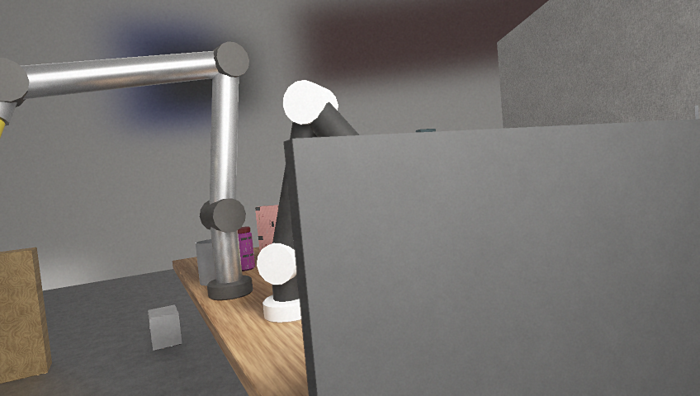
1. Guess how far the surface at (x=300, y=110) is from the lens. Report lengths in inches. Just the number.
30.0
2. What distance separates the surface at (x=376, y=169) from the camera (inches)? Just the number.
13.4
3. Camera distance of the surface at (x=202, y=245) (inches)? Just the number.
45.4
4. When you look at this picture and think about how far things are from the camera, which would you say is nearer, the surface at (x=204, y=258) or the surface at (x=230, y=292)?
surface at (x=230, y=292)
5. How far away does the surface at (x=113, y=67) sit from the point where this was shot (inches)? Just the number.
35.1
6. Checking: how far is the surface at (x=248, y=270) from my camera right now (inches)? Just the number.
51.5
